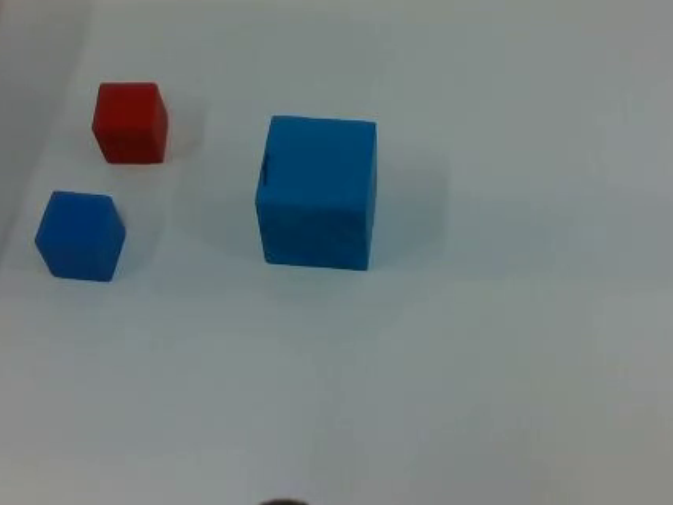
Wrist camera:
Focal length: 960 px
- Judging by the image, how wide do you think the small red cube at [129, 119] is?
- Roughly 4 centimetres.
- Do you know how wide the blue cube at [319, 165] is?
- It's about 5 centimetres across.
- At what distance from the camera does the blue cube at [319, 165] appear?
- 42 centimetres or so.
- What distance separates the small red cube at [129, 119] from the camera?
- Close to 48 centimetres.
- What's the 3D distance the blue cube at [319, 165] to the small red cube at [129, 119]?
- I get 11 centimetres.
